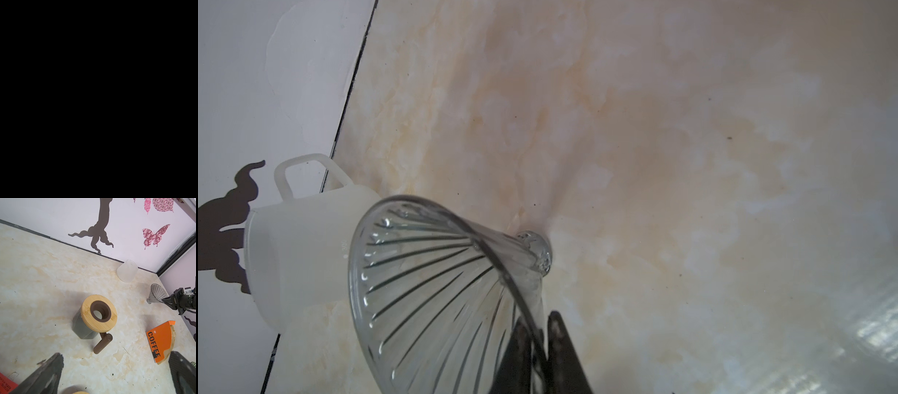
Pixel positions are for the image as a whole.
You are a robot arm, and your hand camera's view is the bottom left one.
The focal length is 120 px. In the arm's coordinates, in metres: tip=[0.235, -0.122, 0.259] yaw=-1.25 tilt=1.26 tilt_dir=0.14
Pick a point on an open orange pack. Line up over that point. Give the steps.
Open orange pack: pixel (161, 339)
Spot straight below the gripper: (59, 392)
Gap right in the picture ~ 0.314 m
Gap up in the picture ~ 0.154 m
Picture right, in the arm's axes = (cos(yaw), sin(yaw)) = (cos(-1.25), sin(-1.25)) = (0.315, -0.949)
Picture up, in the arm's axes = (-sin(yaw), cos(yaw)) = (0.949, 0.315)
Move = gap right * picture right + gap up * picture up = 0.314 * (0.315, -0.949) + 0.154 * (0.949, 0.315) = (0.245, -0.249) m
New position = tip + move = (0.235, -0.122) + (0.245, -0.249) = (0.480, -0.371) m
Length of the move = sqrt(0.245**2 + (-0.249)**2) = 0.349 m
Lined up to begin with (within 0.02 m)? 0.349 >= 0.02, so no
